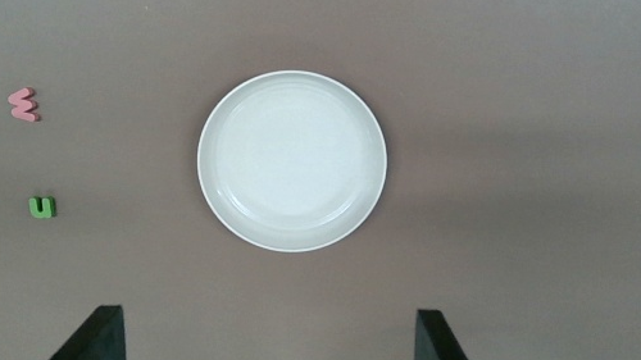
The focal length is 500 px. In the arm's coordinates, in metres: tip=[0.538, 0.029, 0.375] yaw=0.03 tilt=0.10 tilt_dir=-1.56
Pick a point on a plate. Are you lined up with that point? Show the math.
Plate: at (291, 145)
Where the gripper would land: (293, 122)
Offset right in the picture ≈ -0.003 m
Offset up in the picture ≈ -0.026 m
Picture right, in the arm's axes = (cos(yaw), sin(yaw)) = (cos(0.03), sin(0.03)) = (1.000, 0.030)
Picture up, in the arm's axes = (-sin(yaw), cos(yaw)) = (-0.030, 1.000)
Move = offset right * picture right + offset up * picture up = -0.003 * (1.000, 0.030) + (-0.026) * (-0.030, 1.000) = (-0.002, -0.026) m
Goal = tip + move = (0.538, 0.029) + (-0.002, -0.026) = (0.536, 0.003) m
Length of the move = sqrt((-0.002)^2 + (-0.026)^2) = 0.026 m
Lined up (within 0.02 m)? 0.026 >= 0.02, so no
